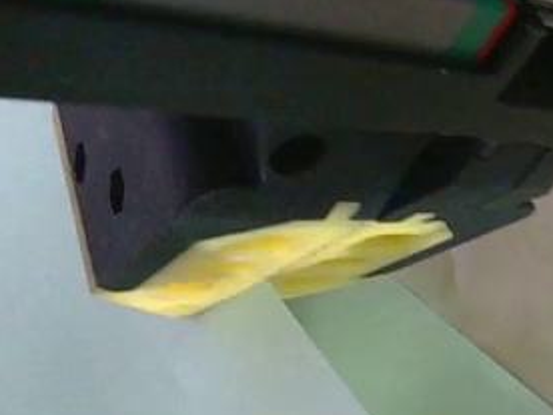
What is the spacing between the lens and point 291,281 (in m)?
0.13

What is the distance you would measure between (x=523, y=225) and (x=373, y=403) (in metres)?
0.05

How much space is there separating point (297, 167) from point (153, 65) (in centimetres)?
2.8

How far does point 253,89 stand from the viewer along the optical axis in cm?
6.5

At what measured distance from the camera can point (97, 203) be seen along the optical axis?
0.362ft

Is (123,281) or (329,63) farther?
(123,281)

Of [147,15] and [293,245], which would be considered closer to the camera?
[147,15]

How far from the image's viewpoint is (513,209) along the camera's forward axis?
10.4 cm

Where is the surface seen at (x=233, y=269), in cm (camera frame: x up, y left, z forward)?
(-0.9, 0.5, 11.0)

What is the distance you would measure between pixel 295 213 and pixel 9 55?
0.04 metres

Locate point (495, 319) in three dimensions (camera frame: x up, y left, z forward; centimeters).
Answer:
(-2.3, -4.5, 15.7)

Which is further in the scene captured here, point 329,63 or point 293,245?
point 293,245

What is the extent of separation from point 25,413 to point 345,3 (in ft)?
0.51

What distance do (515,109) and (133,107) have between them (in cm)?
3.9

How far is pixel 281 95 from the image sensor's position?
0.219 ft

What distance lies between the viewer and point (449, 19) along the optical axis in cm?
6.7

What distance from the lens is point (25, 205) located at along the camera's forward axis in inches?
8.24

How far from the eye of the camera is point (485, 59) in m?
0.07

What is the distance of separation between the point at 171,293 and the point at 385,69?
0.202 feet

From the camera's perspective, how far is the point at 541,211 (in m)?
0.16

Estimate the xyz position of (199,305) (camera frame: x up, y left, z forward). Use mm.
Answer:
(-16, 12, 132)
